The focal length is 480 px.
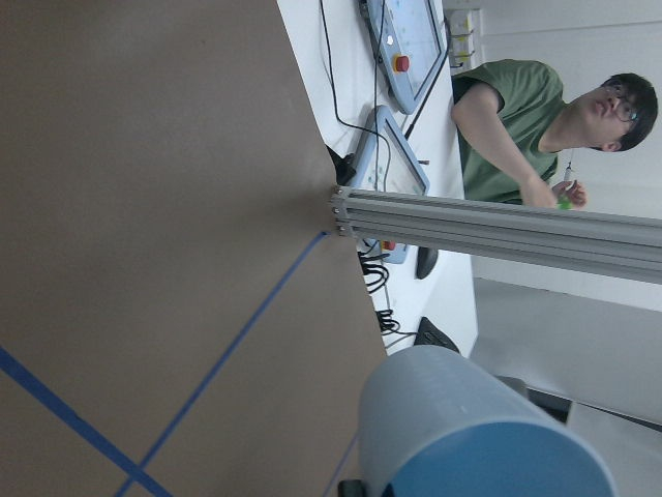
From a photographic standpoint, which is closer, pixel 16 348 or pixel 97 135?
pixel 16 348

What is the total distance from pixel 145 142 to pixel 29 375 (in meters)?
0.197

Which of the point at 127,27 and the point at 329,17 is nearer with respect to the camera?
the point at 127,27

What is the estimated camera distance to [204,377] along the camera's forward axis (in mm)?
495

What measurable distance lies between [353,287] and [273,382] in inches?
7.98

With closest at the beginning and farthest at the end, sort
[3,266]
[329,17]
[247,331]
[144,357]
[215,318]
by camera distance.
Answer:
[3,266], [144,357], [215,318], [247,331], [329,17]

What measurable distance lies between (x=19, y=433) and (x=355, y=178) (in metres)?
0.613

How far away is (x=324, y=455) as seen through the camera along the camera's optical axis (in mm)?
743

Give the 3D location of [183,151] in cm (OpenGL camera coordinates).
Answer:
(-13.2, 8.9, -42.9)

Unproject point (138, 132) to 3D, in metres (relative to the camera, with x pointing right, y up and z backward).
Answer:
(-0.156, 0.096, -0.388)

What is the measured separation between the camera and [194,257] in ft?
1.505

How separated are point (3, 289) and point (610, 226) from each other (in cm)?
51.7

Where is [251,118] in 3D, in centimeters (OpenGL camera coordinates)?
(-8.2, 13.6, -49.4)

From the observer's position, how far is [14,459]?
0.345m

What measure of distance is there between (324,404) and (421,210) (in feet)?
1.100

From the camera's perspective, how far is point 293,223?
22.84 inches

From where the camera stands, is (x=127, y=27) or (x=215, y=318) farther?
(x=215, y=318)

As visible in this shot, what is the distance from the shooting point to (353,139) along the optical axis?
859 millimetres

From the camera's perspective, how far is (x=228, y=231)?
19.31 inches

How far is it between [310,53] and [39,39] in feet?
1.538

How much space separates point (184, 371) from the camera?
1.546 feet

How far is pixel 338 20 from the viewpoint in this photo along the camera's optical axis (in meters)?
0.775

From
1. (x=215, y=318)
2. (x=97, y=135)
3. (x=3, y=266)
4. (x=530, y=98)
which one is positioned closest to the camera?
(x=3, y=266)
